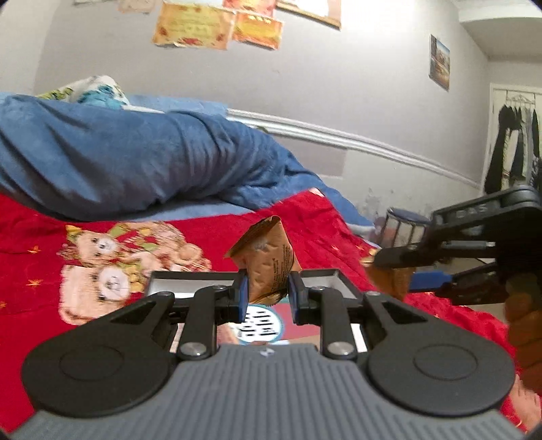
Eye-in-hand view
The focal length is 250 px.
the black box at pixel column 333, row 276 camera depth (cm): 43.4
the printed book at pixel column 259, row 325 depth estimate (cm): 32.2
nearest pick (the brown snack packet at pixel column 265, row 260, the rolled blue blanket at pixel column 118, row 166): brown snack packet
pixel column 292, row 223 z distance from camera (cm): 71.9
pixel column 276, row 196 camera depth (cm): 85.7
